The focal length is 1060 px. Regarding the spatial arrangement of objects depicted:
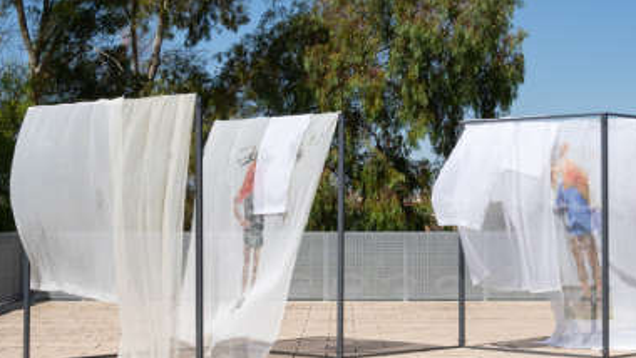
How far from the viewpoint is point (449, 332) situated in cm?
1405

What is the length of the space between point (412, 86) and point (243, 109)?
6312 millimetres

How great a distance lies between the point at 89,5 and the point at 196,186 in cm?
2297

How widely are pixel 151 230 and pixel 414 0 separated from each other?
20.4 m

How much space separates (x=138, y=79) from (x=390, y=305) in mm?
13884

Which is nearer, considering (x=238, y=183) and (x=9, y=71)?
(x=238, y=183)

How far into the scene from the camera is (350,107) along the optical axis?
2904 cm

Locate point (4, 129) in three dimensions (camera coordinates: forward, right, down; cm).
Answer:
(2635, -767, -119)

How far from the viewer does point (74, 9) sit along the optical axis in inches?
1174

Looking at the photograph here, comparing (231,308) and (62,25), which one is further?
(62,25)

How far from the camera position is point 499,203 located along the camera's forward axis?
11.5 metres

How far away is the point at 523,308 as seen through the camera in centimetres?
1776

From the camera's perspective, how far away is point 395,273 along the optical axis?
19593mm

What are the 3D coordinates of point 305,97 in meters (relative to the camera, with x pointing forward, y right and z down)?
(29.98, -0.34, -2.26)

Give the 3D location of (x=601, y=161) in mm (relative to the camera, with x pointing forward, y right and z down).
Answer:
(10848, 2916, -180)

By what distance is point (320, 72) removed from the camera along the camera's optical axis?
95.5 ft

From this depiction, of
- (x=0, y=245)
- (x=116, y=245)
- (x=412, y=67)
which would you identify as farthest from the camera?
(x=412, y=67)

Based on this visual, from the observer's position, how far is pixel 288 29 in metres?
31.2

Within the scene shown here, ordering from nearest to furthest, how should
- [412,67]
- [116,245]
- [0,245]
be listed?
1. [116,245]
2. [0,245]
3. [412,67]

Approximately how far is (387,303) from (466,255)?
7662 millimetres

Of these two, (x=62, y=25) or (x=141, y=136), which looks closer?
(x=141, y=136)

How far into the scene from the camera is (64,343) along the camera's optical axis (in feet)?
42.0

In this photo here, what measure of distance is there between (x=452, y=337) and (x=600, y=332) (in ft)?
7.63
